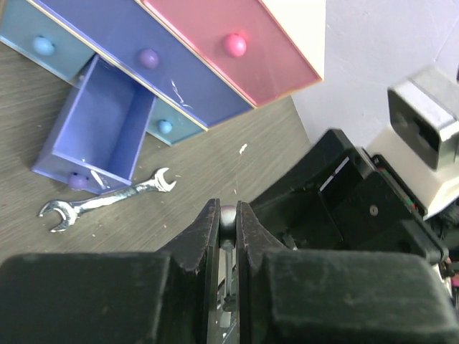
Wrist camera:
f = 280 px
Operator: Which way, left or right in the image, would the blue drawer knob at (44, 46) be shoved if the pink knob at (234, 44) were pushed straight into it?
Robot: Left.
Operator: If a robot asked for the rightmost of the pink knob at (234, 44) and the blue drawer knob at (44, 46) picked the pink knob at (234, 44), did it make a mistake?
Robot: No.
